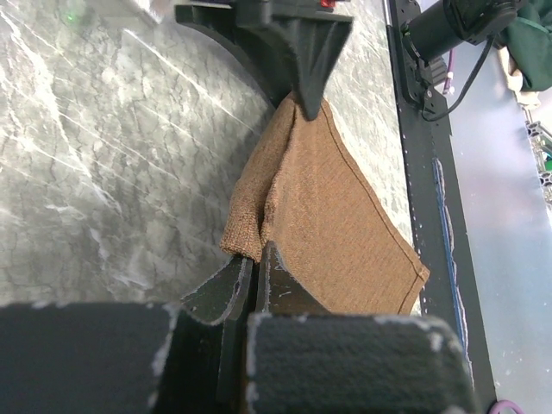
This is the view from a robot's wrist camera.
Between the spot at pixel (154, 231) and the spot at pixel (252, 75), the lens is nearest to the spot at pixel (154, 231).
The spot at pixel (413, 59) is at a depth of forty-six centimetres.
The spot at pixel (104, 86) has a depth from the camera of twenty-one centimetres.
The distance of the spot at pixel (252, 75) from the spot at pixel (261, 235) is about seventeen centimetres.
Seen from the camera, the spot at pixel (359, 103) lies further off than the spot at pixel (261, 235) by about twenty-four centimetres.
